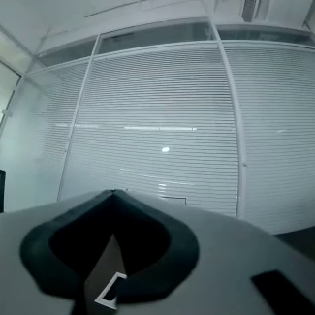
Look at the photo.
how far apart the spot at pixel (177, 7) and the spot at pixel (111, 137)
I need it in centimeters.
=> Around 169.9cm.
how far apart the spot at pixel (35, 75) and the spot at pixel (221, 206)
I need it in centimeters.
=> Around 252.3cm.
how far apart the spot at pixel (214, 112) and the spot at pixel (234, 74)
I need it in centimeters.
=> Around 39.0cm.
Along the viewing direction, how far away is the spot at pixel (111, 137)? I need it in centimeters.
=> Around 107.6cm.
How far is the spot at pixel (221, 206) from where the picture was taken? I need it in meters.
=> Around 0.954m.
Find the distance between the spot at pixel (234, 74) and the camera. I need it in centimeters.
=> Around 104.4cm.
